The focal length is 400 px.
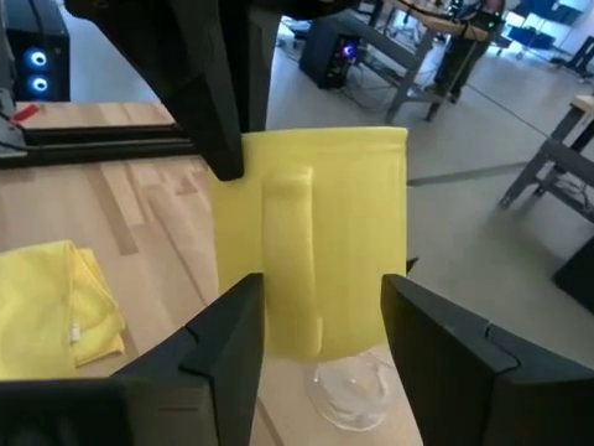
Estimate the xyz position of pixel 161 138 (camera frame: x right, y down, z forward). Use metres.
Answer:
(-0.244, -0.152, 0.721)

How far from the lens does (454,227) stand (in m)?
2.61

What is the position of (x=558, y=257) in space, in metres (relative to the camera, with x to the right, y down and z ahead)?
(1.763, 0.229, 2.695)

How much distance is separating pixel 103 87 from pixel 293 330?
9.615 feet

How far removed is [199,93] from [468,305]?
2195 mm

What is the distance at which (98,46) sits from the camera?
9.976 feet

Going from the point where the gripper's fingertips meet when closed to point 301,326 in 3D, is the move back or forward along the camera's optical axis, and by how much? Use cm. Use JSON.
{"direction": "forward", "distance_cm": 2.6}

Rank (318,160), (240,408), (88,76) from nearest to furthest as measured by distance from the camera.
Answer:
(240,408) → (318,160) → (88,76)

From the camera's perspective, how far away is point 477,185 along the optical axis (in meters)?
3.15

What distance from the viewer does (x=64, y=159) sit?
61.0cm

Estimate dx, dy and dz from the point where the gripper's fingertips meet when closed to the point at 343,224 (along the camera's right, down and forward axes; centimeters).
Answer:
(0.5, -1.8, 2.7)

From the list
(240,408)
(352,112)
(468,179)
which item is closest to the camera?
(240,408)

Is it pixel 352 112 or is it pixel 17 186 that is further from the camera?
pixel 352 112

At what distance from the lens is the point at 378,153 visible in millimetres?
135

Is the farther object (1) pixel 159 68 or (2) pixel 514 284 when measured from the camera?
(2) pixel 514 284

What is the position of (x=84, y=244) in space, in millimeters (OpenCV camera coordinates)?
(-273, 28, 514)

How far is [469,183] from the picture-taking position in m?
3.14

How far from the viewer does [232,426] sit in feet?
0.22

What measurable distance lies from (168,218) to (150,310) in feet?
0.54

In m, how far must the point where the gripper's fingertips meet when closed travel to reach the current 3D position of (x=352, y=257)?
0.03

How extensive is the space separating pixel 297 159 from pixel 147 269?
0.43 m

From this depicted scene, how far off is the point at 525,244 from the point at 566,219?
2.441 ft

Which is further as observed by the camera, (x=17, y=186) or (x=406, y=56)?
(x=406, y=56)

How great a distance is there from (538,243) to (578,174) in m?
0.53

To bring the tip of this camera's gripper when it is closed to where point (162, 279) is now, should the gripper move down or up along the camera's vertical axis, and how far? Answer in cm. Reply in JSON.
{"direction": "down", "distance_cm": 5.3}

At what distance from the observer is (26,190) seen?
552 mm

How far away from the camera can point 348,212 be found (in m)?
0.14
